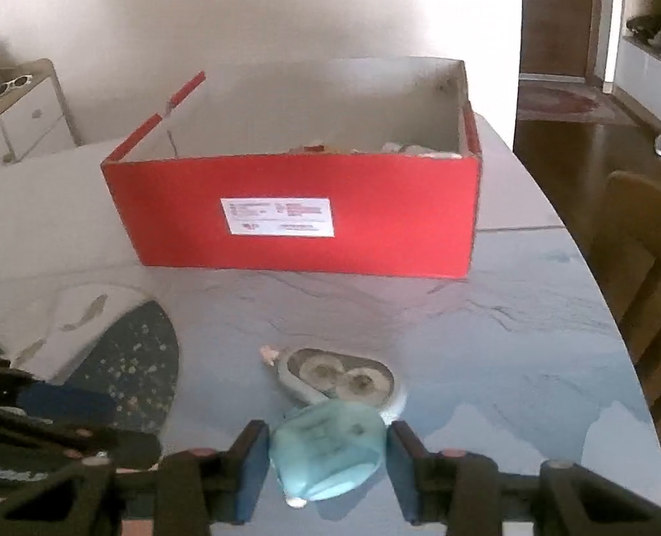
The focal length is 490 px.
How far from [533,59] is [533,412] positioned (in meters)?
2.941

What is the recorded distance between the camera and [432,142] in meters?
0.505

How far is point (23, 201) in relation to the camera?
1.877ft

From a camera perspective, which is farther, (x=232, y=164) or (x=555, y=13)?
(x=555, y=13)

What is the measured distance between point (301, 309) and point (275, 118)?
25.9 cm

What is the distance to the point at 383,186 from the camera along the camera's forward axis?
12.38 inches

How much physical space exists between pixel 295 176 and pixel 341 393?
14.4cm

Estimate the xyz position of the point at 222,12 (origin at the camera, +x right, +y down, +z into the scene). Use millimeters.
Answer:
(-274, -665, 1111)

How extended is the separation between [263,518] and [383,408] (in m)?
0.093

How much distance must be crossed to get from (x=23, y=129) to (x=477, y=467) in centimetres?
130.5

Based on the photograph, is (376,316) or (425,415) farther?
(376,316)

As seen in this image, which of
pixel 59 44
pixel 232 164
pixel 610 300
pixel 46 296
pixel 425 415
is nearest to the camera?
pixel 425 415

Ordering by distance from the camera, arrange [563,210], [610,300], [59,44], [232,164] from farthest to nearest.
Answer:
[563,210], [59,44], [610,300], [232,164]

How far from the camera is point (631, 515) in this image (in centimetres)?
6.4

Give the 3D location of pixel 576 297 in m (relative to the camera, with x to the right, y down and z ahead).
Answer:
(0.186, 0.019, 0.337)

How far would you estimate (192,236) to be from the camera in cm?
38.1

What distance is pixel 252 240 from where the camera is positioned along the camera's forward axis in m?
0.371

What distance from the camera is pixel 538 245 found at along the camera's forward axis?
386 millimetres

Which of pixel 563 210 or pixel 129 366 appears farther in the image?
pixel 563 210

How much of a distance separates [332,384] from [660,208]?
1.214ft

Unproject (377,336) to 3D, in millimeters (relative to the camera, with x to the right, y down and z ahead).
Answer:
(32, 47, 331)

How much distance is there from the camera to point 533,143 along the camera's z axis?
6.875 feet

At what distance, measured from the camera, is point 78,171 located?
60.3 centimetres
